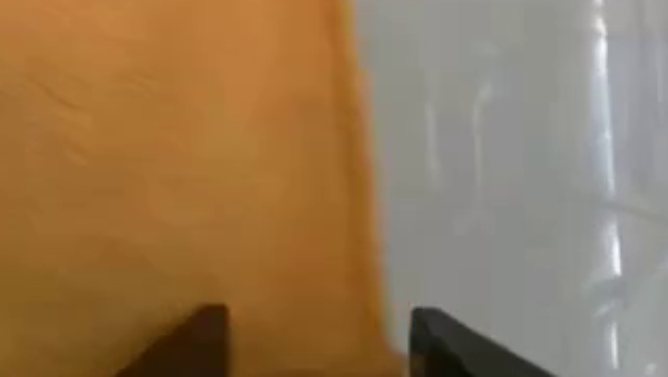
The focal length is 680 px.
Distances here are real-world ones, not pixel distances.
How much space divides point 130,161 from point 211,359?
41 mm

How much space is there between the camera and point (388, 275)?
0.145 m

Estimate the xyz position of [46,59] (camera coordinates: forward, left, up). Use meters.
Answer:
(0.100, 0.044, 0.020)

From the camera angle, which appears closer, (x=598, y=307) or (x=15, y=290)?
(x=15, y=290)

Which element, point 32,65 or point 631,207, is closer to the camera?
point 32,65

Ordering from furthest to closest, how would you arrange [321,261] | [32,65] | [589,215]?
[589,215], [321,261], [32,65]

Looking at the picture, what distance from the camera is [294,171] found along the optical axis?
127 millimetres

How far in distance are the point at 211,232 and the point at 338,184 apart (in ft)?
0.091

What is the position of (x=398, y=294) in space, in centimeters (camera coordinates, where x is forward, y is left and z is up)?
(14.8, -1.3, -2.3)

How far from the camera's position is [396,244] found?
0.146m

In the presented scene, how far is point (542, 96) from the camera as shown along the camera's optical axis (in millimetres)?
164

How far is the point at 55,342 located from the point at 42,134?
0.113 ft

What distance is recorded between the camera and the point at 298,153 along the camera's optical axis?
0.127 metres

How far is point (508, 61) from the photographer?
157 millimetres

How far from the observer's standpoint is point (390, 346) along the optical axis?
145mm

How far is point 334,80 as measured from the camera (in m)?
0.129

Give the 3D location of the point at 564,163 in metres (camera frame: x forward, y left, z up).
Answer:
(0.172, -0.056, 0.006)

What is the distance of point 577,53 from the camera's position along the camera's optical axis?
16.8 cm

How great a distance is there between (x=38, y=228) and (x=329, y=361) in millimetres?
63

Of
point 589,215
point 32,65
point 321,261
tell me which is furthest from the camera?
point 589,215

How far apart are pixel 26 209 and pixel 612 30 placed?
5.64 inches

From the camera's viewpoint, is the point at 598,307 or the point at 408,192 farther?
the point at 598,307

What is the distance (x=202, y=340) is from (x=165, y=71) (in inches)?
1.83
